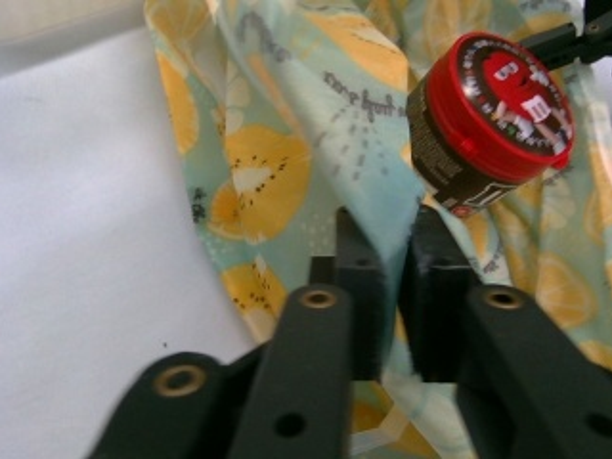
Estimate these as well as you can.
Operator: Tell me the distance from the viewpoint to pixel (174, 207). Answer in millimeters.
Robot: 174
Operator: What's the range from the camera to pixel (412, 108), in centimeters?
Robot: 17.6
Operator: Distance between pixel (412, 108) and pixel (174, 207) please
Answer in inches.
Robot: 4.2
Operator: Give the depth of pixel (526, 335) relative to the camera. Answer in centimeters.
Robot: 5.9
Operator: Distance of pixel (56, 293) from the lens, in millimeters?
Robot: 148
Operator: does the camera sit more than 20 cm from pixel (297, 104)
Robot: no
